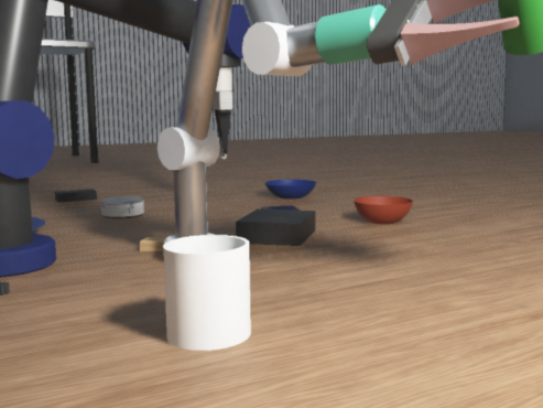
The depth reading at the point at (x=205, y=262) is 24.7 inches.
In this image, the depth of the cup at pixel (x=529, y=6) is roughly 23.1 inches.
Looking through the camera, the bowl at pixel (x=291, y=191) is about 61.2 inches away.
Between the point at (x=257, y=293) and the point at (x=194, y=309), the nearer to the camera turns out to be the point at (x=194, y=309).
